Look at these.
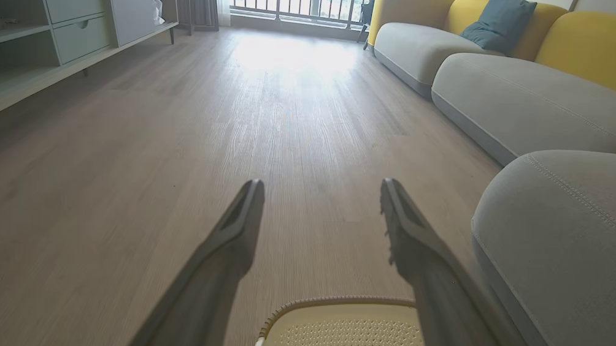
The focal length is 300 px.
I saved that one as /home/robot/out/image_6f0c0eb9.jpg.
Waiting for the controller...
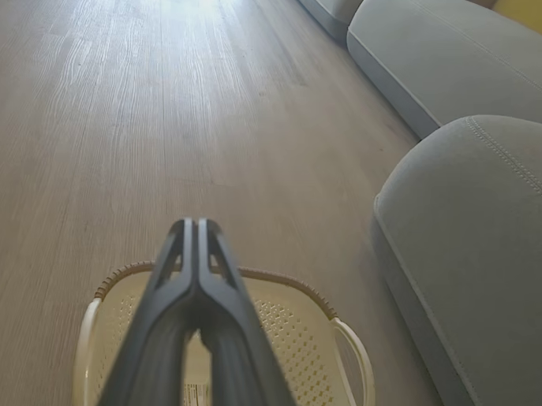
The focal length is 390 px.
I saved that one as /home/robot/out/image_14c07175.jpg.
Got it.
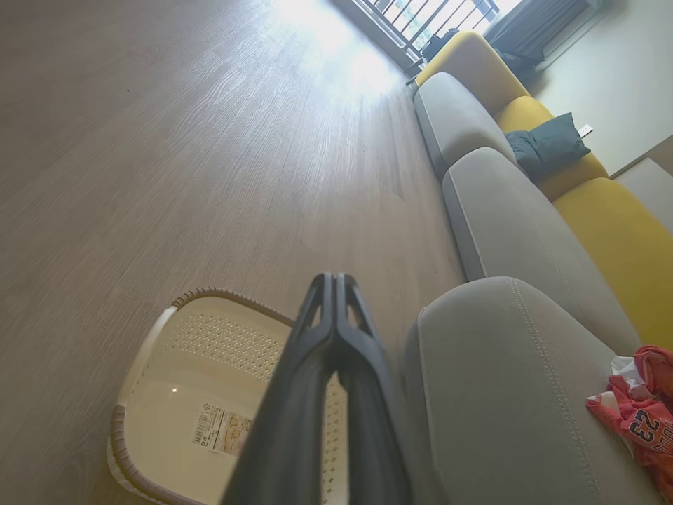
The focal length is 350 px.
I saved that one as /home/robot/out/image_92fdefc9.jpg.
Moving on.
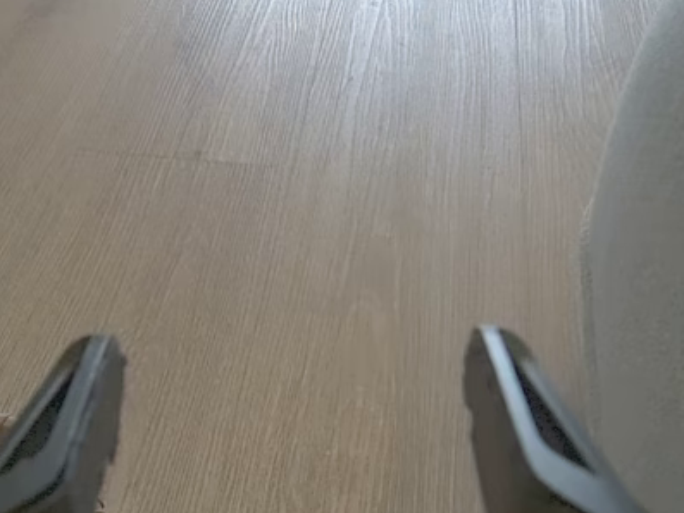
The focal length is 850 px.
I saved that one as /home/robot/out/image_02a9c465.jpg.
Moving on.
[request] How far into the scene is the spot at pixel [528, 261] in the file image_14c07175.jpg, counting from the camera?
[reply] The spot at pixel [528, 261] in the file image_14c07175.jpg sits 0.50 meters from the camera.
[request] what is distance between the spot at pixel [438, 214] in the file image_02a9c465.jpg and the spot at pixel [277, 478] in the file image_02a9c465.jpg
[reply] Between the spot at pixel [438, 214] in the file image_02a9c465.jpg and the spot at pixel [277, 478] in the file image_02a9c465.jpg, the distance is 0.23 meters.
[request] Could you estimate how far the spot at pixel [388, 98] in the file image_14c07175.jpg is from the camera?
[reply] From where the picture was taken, the spot at pixel [388, 98] in the file image_14c07175.jpg is about 1.39 meters away.
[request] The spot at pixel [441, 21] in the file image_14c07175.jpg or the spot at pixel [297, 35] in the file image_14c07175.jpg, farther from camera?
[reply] Between the spot at pixel [441, 21] in the file image_14c07175.jpg and the spot at pixel [297, 35] in the file image_14c07175.jpg, the object deeper in the scene is the spot at pixel [297, 35] in the file image_14c07175.jpg.
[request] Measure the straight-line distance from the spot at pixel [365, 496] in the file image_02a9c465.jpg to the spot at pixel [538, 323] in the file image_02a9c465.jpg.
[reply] A string stretched from the spot at pixel [365, 496] in the file image_02a9c465.jpg to the spot at pixel [538, 323] in the file image_02a9c465.jpg would measure 0.16 meters.
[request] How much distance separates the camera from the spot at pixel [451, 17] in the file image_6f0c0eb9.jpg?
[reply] The camera sees the spot at pixel [451, 17] in the file image_6f0c0eb9.jpg at a depth of 2.15 meters.
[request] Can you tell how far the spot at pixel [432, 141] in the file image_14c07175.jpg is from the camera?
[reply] The picture puts the spot at pixel [432, 141] in the file image_14c07175.jpg at a depth of 0.66 meters.
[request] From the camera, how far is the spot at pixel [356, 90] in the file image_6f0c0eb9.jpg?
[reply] The spot at pixel [356, 90] in the file image_6f0c0eb9.jpg appears at a camera distance of 1.75 meters.
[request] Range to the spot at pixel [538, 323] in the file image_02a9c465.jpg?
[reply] The spot at pixel [538, 323] in the file image_02a9c465.jpg sits 0.55 meters from the camera.
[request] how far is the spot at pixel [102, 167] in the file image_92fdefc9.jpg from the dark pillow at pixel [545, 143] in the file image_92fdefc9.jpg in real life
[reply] distance from the dark pillow at pixel [545, 143] in the file image_92fdefc9.jpg to the spot at pixel [102, 167] in the file image_92fdefc9.jpg is roughly 1.91 meters
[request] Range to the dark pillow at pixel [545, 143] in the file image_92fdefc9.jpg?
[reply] The distance from the camera to the dark pillow at pixel [545, 143] in the file image_92fdefc9.jpg is 1.72 meters.
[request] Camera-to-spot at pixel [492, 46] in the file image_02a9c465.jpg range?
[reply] The depth at the spot at pixel [492, 46] in the file image_02a9c465.jpg is 0.75 meters.
